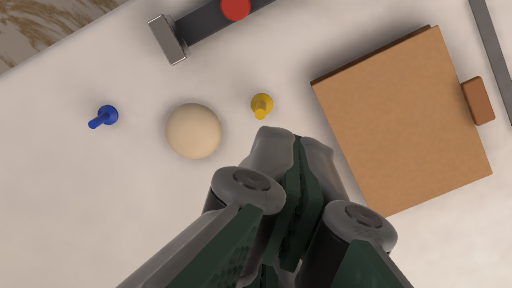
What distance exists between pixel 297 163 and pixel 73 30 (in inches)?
55.77

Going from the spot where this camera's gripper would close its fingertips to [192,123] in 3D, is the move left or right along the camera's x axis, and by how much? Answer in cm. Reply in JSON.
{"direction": "left", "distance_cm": 7.7}

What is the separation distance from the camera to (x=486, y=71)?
0.463m

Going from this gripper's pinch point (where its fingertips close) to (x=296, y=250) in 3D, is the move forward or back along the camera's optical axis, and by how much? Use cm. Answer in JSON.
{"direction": "back", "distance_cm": 3.2}

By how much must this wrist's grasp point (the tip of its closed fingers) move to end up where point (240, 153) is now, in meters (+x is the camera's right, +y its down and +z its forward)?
(-0.023, -0.013, 0.380)

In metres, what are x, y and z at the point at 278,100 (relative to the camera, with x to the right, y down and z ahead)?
(0.026, -0.050, 0.484)

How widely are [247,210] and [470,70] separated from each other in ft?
1.527

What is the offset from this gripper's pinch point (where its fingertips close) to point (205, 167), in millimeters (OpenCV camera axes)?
(-67, 5, 387)

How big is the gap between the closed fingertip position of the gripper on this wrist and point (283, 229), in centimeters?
3.4

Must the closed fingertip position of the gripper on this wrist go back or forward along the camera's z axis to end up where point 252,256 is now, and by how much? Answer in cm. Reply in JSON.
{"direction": "back", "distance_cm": 4.2}

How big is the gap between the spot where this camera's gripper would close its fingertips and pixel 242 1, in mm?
351

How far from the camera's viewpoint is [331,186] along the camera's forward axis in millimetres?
99

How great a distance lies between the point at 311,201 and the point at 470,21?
17.41 inches

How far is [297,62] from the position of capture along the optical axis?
1.540 ft

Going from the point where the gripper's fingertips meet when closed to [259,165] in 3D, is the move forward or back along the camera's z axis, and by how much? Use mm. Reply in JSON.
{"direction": "back", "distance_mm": 27}

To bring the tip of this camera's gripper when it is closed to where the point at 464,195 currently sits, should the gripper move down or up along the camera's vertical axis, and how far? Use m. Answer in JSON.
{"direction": "down", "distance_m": 0.039}

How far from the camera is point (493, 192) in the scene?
50.6 centimetres

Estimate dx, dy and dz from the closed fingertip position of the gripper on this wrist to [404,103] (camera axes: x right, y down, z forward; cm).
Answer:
(15.4, -6.7, 31.8)

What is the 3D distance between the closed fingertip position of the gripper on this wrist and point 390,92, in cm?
35.3

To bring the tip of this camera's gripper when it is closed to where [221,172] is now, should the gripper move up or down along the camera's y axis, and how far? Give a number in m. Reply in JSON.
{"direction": "up", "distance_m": 0.018}
